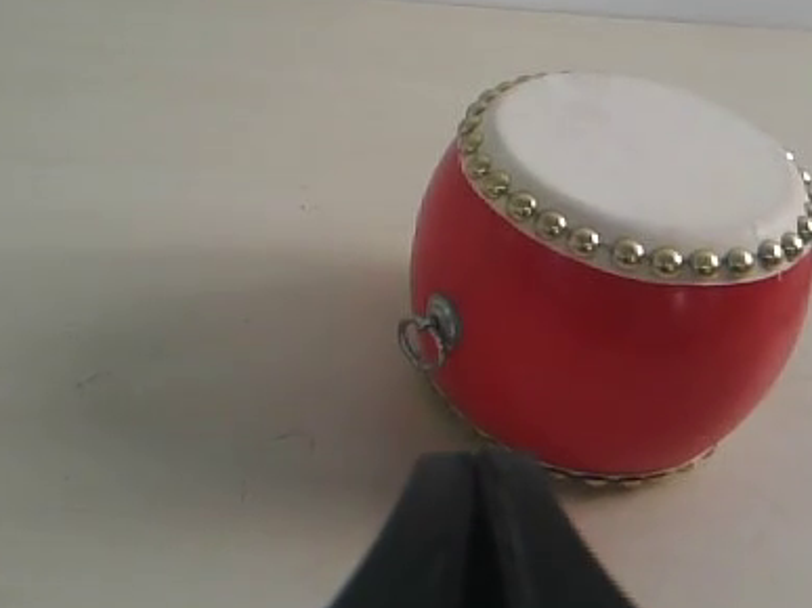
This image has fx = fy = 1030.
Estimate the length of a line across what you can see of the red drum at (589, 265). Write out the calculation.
Real span ≈ 12.9 cm
Endpoints: (428, 185), (782, 362)
Apparent span = √((782 - 428)² + (362 - 185)²) = 396 px
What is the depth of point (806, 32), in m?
0.756
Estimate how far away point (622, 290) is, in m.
0.297
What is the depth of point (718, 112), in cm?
36.9
